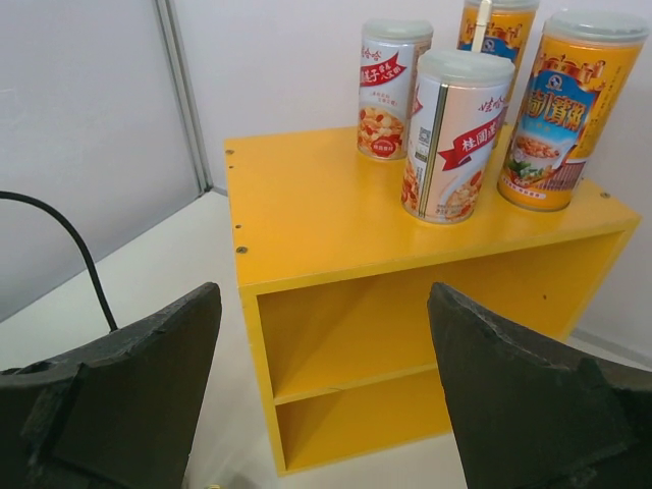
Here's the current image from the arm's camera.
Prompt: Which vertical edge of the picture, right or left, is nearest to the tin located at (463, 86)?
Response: Right

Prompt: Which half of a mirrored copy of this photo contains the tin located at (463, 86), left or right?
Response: Left

